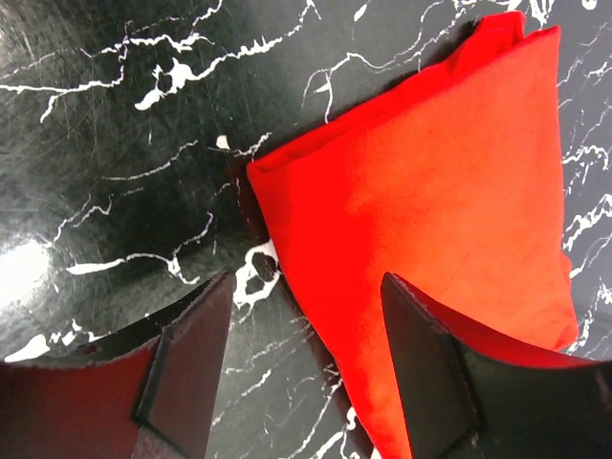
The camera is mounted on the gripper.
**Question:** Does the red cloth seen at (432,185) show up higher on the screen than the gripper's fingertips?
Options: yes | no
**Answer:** yes

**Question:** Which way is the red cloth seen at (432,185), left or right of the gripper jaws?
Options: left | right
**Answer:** right

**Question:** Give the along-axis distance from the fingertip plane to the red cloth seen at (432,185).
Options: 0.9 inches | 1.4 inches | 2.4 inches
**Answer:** 2.4 inches

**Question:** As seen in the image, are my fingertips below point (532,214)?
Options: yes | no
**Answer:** yes

